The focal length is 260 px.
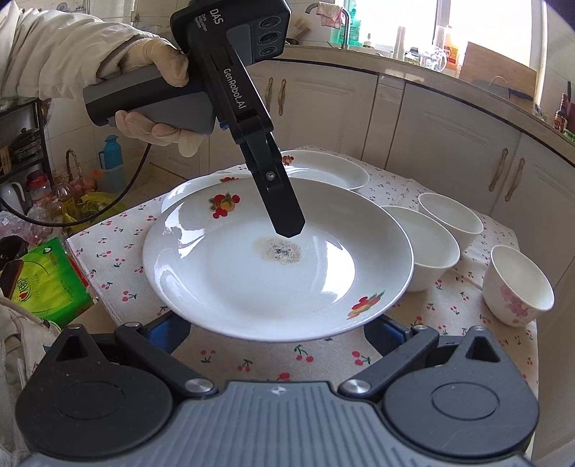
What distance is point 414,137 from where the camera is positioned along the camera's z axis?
69.1 cm

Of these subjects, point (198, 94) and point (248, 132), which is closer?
point (248, 132)

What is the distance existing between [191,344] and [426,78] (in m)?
0.80

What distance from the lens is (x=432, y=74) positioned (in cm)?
52.3

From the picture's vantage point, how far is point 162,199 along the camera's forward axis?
372mm

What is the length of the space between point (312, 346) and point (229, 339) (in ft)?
0.22

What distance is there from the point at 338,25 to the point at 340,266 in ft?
4.24

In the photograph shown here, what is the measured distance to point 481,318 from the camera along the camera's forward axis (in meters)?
0.23

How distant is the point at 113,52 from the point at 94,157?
1.74m

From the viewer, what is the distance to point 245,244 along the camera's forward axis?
0.19 meters

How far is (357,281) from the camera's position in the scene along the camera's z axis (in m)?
0.16

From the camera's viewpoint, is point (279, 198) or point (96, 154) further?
point (96, 154)

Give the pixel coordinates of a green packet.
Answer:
(46, 280)

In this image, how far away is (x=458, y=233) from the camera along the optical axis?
289 millimetres

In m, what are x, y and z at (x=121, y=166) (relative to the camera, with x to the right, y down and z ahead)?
(-0.967, -0.500, 1.398)

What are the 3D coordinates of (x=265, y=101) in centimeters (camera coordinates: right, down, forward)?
(-5.2, -57.0, 93.5)

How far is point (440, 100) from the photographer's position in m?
0.58

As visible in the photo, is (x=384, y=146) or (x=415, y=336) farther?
(x=384, y=146)
